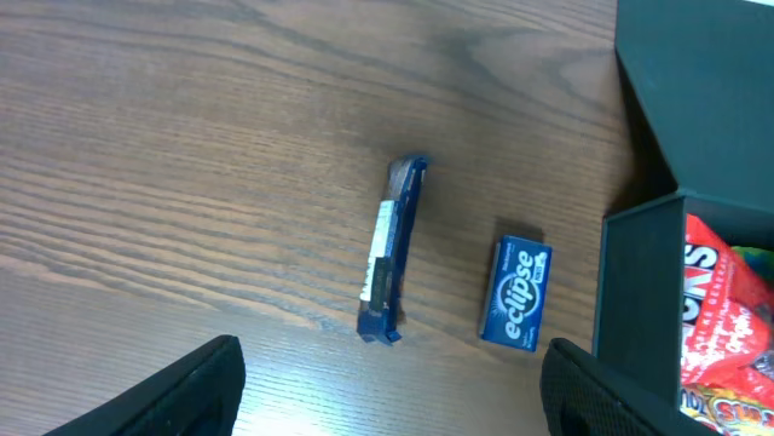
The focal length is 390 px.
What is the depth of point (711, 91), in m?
0.315
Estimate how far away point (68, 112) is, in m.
0.310
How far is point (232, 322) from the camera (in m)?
0.285
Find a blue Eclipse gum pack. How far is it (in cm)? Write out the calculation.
Position in the image: (512, 316)
Opposite edges: (506, 344), (527, 240)
Size in pixels = √((527 − 506)² + (344 − 240)²) = 106 px
True size ≈ 7.5 cm
Distance from the camera = focal length × true size ÷ size in pixels = 390 × 7.5 ÷ 106 = 27.6 cm
